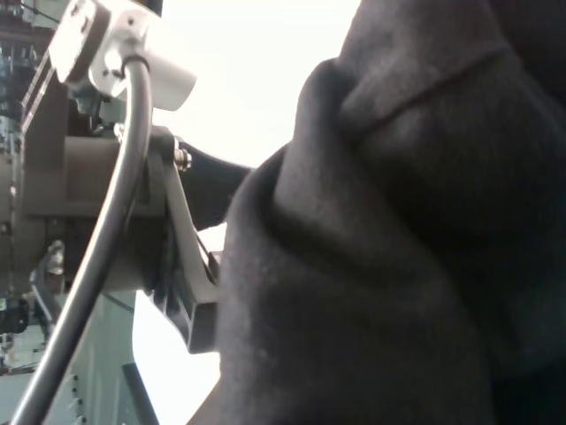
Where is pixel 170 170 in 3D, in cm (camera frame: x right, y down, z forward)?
(-4.4, -1.8, 21.3)

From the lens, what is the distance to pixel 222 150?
423 mm

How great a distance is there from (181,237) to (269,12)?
0.210 m

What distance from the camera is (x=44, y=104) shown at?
0.176m

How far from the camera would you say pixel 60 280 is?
192mm

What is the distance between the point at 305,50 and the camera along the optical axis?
1.018 feet

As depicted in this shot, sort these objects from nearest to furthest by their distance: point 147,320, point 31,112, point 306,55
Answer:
1. point 31,112
2. point 306,55
3. point 147,320

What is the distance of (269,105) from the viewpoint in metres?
0.351

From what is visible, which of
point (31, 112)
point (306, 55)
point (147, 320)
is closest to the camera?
point (31, 112)

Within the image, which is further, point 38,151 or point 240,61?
point 240,61

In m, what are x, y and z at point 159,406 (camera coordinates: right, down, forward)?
(-0.124, 0.194, 0.549)

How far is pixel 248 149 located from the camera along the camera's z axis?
1.248 ft

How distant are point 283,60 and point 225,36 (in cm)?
10.0

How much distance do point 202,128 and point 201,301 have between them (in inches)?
12.07

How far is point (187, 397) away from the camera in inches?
18.95

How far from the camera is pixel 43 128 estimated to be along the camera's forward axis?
18.0 cm

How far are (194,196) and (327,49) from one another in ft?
0.362

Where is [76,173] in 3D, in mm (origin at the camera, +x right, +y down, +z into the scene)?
(-74, -16, 194)

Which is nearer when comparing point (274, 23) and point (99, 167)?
point (99, 167)

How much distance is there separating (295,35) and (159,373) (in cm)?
37.7

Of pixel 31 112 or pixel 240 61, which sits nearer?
pixel 31 112

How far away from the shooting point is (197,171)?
259mm

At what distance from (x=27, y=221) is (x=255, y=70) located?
0.729 feet
